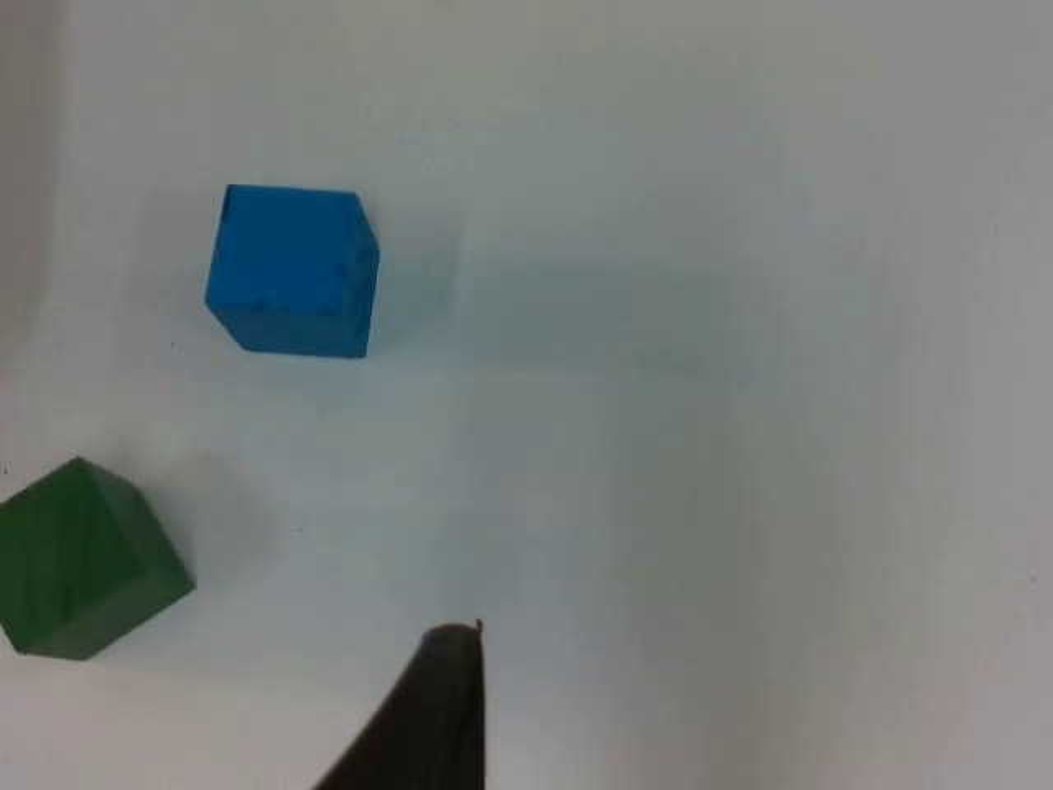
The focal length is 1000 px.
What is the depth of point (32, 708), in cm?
37.7
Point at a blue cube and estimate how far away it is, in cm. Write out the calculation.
Position in the image: (295, 269)
Endpoints: (211, 263), (375, 278)
Size in pixels = sqrt((375 - 211)^2 + (278 - 263)^2) = 165 px
True size ≈ 6.5 cm
Distance = focal length * true size / size in pixels = 1000 * 6.5 / 165 = 39.4 cm
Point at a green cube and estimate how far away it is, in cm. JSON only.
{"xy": [78, 558], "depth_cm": 34.2}
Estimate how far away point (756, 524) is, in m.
0.387
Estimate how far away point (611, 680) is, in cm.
37.2
